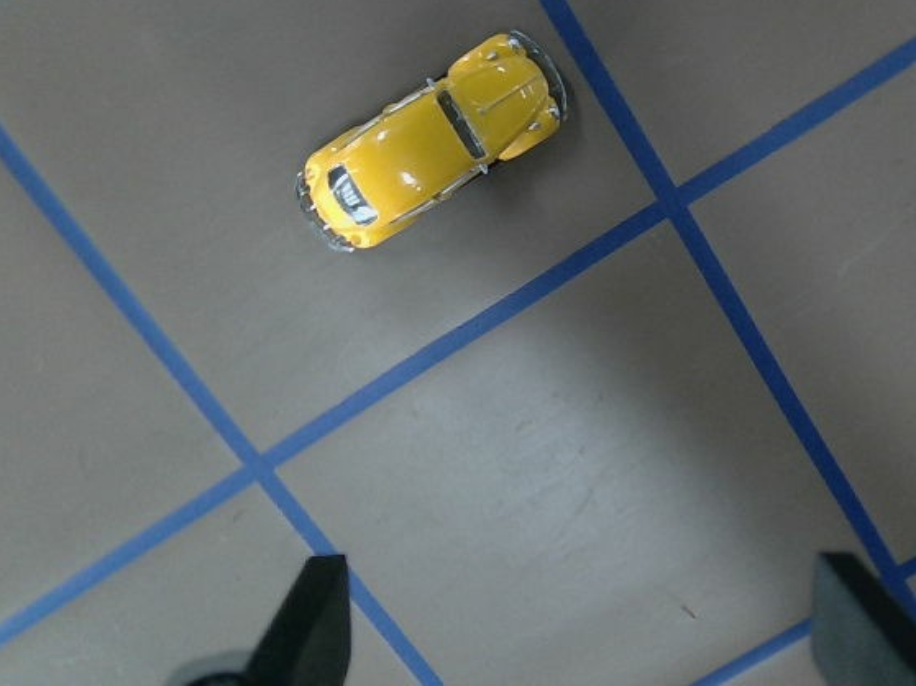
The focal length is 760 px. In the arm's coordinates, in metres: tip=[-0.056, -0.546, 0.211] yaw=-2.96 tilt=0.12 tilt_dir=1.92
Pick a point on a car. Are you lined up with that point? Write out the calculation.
Car: pixel (396, 164)
Where the gripper would land: (542, 313)
Gap right in the picture ≈ -0.061 m
Gap up in the picture ≈ 0.074 m
Picture right, in the arm's axes = (cos(yaw), sin(yaw)) = (cos(-2.96), sin(-2.96)) = (-0.984, -0.181)
Picture up, in the arm's axes = (-sin(yaw), cos(yaw)) = (0.181, -0.984)
Move = gap right × picture right + gap up × picture up = -0.061 × (-0.984, -0.181) + 0.074 × (0.181, -0.984) = (0.073, -0.062) m
Goal = tip + move = (-0.056, -0.546) + (0.073, -0.062) = (0.017, -0.608) m
Length of the move = √(0.073² + (-0.062)²) = 0.096 m
Lined up (within 0.02 m)? 0.096 ≥ 0.02, so no
